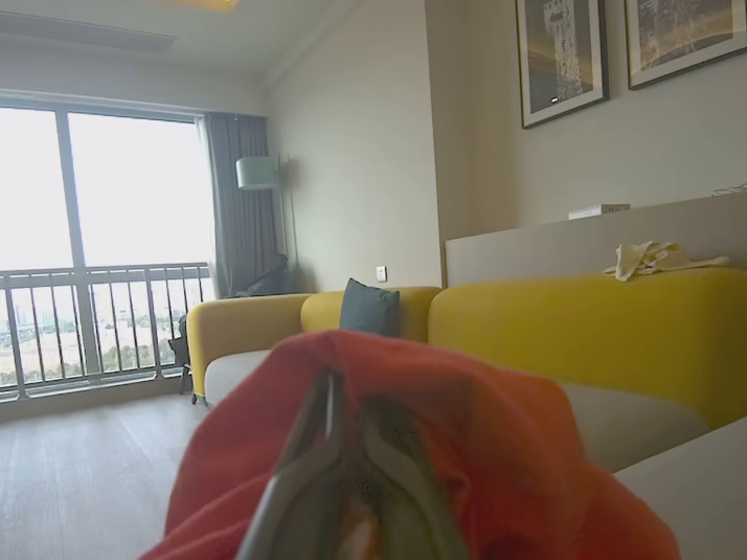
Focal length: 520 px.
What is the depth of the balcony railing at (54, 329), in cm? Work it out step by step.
Real size ≈ 72.1 cm
Endpoints: (51, 269), (57, 386)
Apparent size = √((57 − 51)² + (386 − 269)²) = 117 px
Distance = focal length × real size / apparent size = 520 × 72.1 / 117 = 320.4 cm
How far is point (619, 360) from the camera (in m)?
1.317
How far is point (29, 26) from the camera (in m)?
2.735
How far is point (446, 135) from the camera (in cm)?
236.3
